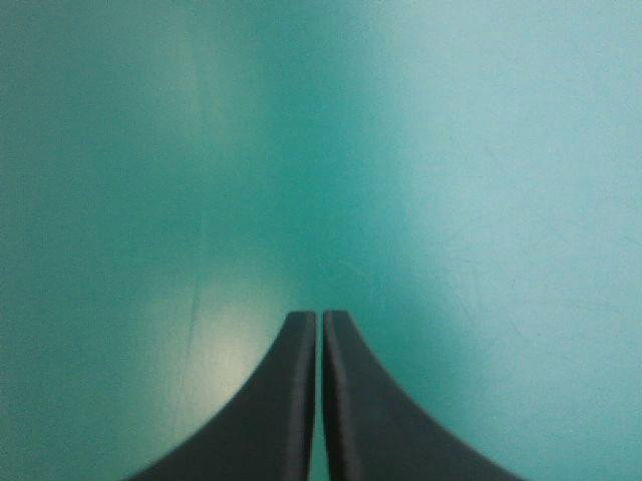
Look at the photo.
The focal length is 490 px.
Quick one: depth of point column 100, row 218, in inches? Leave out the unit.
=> 14.6
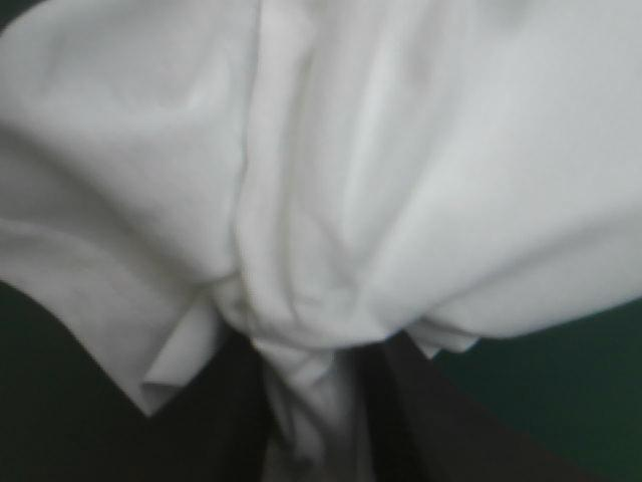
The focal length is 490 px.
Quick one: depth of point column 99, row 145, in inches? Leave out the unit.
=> 3.9
